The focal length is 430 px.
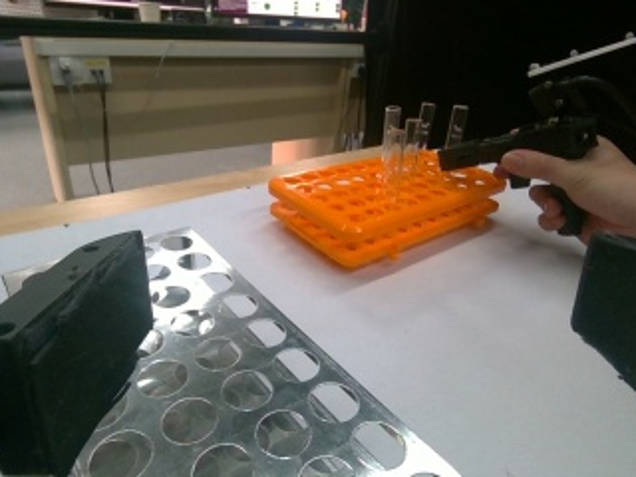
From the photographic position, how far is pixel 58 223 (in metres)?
0.45

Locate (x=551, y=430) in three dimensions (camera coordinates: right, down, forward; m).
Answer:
(0.135, 0.111, 0.247)

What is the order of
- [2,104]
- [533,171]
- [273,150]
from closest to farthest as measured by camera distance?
1. [533,171]
2. [273,150]
3. [2,104]

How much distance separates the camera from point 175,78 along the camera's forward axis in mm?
1519

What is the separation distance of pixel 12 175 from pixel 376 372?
2.49m

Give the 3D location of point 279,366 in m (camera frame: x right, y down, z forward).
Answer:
(-0.016, 0.053, 0.177)

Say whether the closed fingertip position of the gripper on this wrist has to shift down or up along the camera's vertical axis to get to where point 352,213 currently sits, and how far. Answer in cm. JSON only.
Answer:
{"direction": "up", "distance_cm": 2.3}

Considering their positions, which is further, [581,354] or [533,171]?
[533,171]

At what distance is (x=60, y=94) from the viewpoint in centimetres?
134.6

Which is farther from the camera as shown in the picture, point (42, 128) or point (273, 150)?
point (273, 150)

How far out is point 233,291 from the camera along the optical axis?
0.722 feet

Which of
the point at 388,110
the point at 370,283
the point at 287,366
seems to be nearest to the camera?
the point at 287,366

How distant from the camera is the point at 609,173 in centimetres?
36.7

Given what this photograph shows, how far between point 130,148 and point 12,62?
2.57 metres

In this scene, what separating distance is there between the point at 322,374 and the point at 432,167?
1.221 ft

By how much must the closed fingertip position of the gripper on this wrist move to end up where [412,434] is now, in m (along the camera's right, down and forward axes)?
(0.025, 0.068, 0.043)

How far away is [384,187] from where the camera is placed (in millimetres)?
426

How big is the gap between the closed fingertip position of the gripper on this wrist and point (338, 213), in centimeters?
25.6

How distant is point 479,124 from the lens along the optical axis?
4.528 ft

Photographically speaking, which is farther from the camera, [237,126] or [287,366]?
[237,126]

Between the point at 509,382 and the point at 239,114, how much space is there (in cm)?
162.2

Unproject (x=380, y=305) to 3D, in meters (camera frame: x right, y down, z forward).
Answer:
(0.049, 0.052, 0.339)

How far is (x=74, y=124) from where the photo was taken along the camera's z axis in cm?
140.6

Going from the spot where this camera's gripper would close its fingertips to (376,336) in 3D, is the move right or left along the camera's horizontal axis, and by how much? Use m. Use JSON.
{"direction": "right", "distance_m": 0.032}

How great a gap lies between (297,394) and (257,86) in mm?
1698

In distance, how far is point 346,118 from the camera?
196.1 centimetres

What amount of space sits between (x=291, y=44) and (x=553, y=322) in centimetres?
154.3
